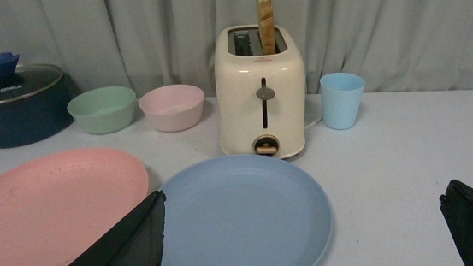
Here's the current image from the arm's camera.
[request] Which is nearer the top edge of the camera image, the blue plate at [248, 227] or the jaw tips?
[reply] The jaw tips
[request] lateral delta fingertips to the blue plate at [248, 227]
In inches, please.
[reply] Left by 1 inch
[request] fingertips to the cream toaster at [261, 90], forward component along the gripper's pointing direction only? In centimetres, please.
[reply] 33 centimetres
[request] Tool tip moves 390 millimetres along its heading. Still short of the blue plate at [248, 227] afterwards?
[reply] No
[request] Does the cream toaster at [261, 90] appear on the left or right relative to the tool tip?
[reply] Left
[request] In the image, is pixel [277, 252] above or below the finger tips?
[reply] Below
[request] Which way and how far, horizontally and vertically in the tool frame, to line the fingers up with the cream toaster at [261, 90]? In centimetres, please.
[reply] Left by 1 centimetre; down by 12 centimetres
